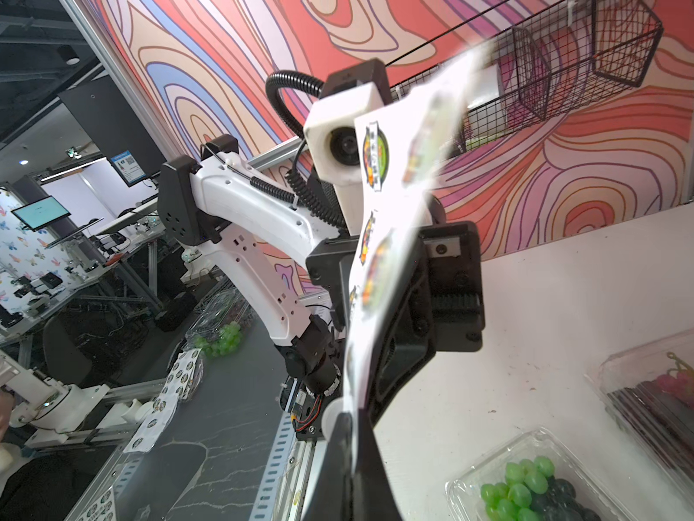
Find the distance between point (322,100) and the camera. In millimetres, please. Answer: Maybe 142 millimetres.
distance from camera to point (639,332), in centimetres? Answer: Roughly 40.4 centimetres.
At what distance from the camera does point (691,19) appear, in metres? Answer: Roughly 0.459 metres.
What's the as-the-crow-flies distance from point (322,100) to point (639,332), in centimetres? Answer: approx 53.2 centimetres
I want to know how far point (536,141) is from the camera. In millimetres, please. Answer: It's about 588 millimetres away.
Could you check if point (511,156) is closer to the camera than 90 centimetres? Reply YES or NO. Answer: YES
